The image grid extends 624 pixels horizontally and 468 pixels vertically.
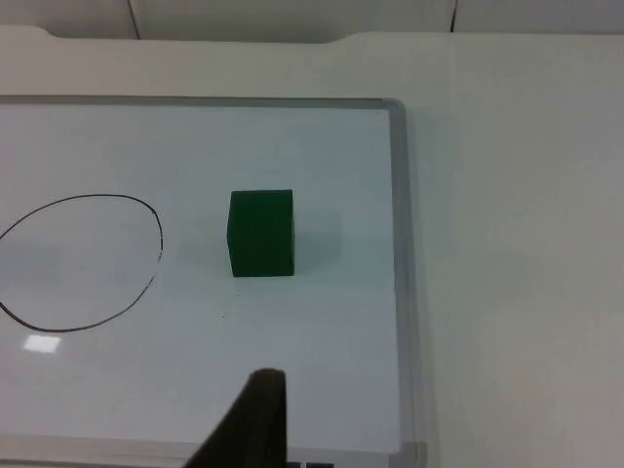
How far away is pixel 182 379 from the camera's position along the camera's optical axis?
0.414m

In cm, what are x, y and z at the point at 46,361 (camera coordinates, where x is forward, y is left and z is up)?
(43.1, 19.0, -7.9)

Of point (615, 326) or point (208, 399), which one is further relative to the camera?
point (615, 326)

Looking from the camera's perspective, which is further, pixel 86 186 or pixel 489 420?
pixel 86 186

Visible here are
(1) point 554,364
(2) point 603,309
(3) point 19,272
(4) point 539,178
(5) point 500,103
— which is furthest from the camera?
(5) point 500,103

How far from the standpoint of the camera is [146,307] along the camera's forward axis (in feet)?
1.498

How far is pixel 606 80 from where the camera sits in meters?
0.631

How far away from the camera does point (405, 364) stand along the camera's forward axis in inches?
16.34

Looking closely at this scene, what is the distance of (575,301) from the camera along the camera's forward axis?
1.467 feet

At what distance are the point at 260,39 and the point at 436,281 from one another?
0.441 meters

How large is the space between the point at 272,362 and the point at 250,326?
3.6 centimetres

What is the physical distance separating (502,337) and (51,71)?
1.883ft

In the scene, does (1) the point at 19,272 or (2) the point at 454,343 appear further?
(1) the point at 19,272

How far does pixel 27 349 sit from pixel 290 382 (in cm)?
19.5

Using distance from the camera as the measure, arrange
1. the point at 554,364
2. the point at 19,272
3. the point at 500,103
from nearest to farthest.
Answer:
the point at 554,364 < the point at 19,272 < the point at 500,103

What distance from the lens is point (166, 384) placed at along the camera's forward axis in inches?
16.24

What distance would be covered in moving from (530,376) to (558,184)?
202 millimetres

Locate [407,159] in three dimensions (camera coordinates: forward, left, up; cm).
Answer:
(55.9, -9.0, 8.6)

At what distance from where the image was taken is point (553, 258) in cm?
47.5

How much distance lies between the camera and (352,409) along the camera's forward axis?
0.394 meters

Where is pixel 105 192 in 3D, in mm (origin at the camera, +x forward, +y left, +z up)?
(545, 187, 53)

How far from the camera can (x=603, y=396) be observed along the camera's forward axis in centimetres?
39.6

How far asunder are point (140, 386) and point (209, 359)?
0.049 m
